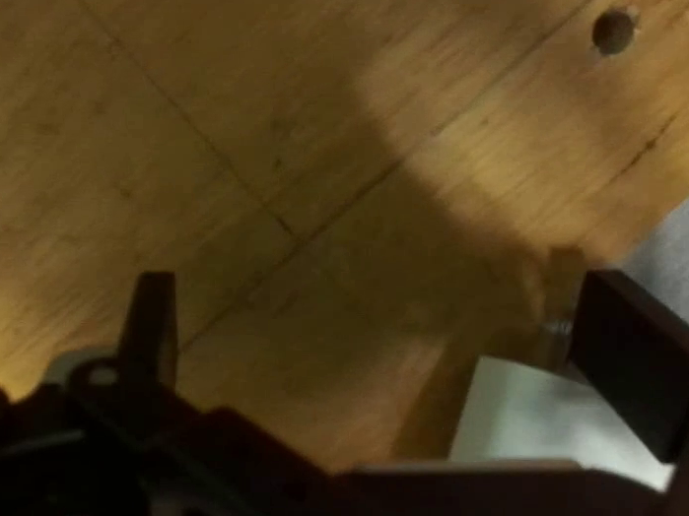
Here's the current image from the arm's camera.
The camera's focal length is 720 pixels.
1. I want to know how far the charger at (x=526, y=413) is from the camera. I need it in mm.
169 mm
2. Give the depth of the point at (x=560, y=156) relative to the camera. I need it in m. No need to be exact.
0.17 m
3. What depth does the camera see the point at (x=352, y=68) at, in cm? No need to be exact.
16 cm
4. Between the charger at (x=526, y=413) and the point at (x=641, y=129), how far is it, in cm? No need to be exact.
7 cm
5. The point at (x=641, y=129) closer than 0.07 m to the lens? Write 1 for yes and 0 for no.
0
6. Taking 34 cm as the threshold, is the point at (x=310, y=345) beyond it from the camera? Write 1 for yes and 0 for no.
0
